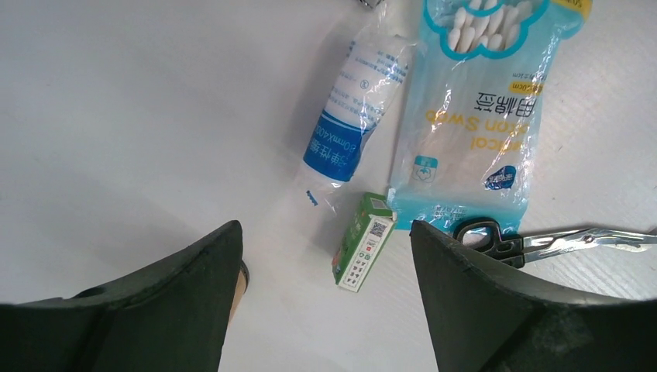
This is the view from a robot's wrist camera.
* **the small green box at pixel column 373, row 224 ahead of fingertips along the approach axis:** 1 in
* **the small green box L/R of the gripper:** right
